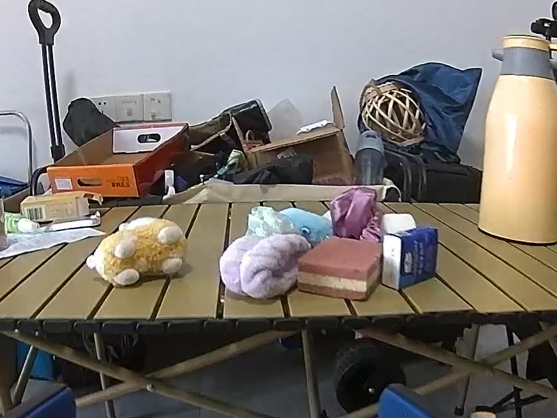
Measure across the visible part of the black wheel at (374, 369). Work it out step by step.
Real size ≈ 16.0 cm
Endpoints: (333, 383), (402, 360)
Size in pixels = √((402 - 333)² + (383 - 360)²) = 73 px
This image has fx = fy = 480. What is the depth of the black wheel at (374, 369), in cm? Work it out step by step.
Depth = focal length × real size / size in pixels = 480 × 16.0 / 73 = 105.2 cm
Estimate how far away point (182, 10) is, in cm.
131.3
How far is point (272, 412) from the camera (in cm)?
108.3
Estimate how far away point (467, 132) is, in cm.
139.5
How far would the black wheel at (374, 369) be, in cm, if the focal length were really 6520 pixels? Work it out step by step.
Depth = focal length × real size / size in pixels = 6520 × 16.0 / 73 = 1429.0 cm
